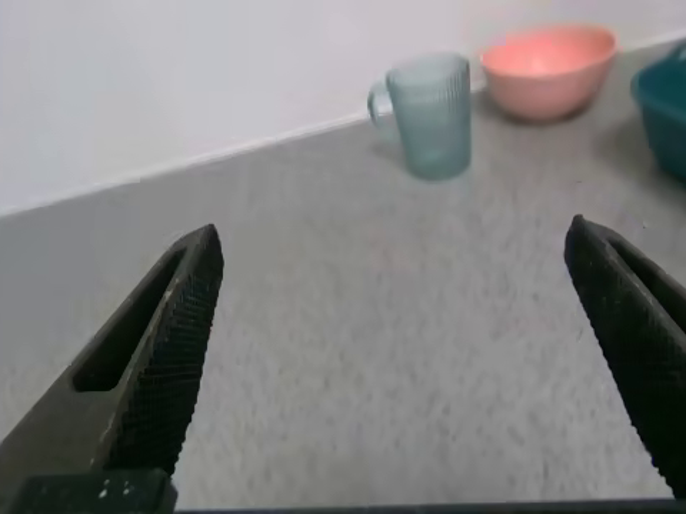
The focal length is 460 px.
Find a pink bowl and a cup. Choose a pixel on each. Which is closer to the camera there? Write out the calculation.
Pink bowl: pixel (535, 62), depth ≈ 57.5 cm
Cup: pixel (420, 104), depth ≈ 44.8 cm
Compare the depths: 44.8 < 57.5
Closer: cup
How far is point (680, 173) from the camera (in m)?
0.397
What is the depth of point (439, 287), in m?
0.387
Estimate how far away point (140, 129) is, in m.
0.670
